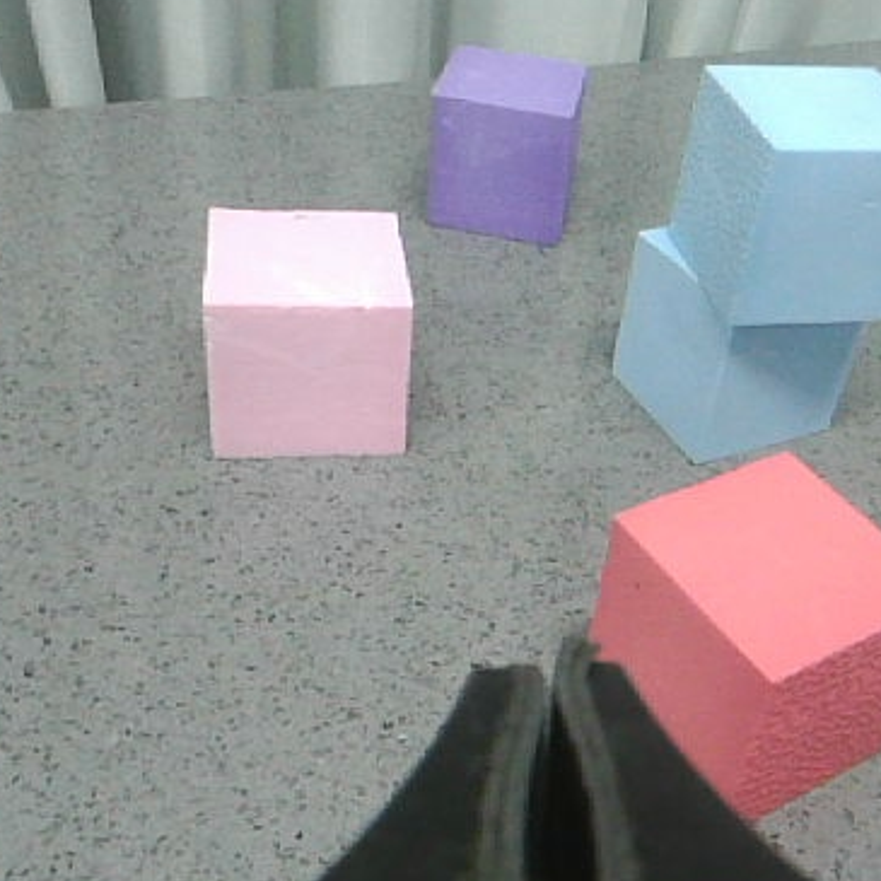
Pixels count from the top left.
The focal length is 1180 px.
Operator: What's the z-distance of the purple cube from the camera?
Robot: 49 centimeters
Operator: For my lab report, what is the width of the purple cube?
Robot: 6 centimeters
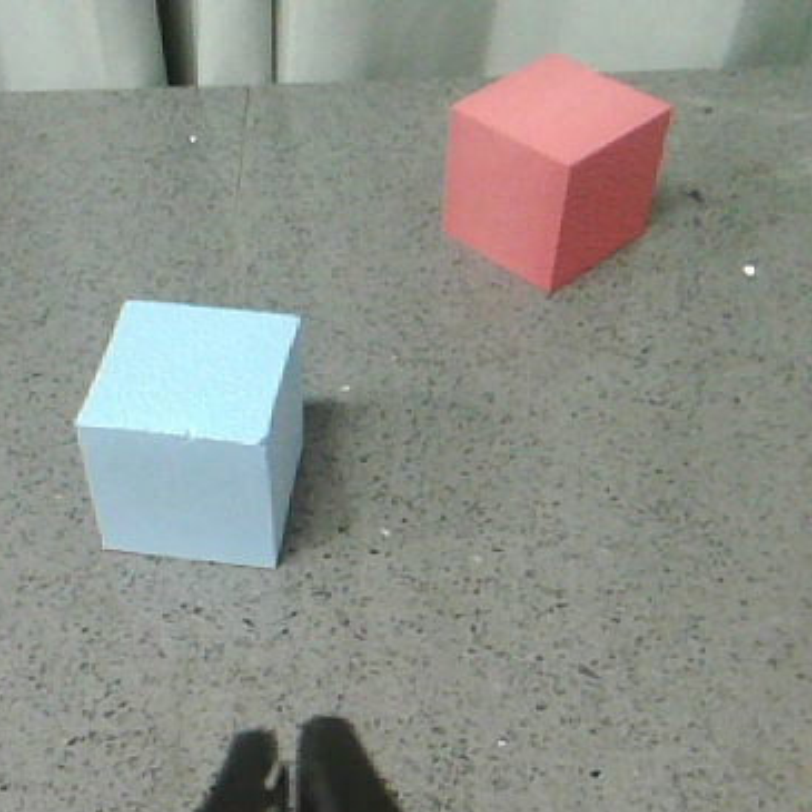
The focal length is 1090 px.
Operator: What's the z-distance of the blue block at pixel x=190, y=421 from the camera?
Robot: 33 centimeters
Operator: For my lab report, what is the width of the red cube?
Robot: 9 centimeters
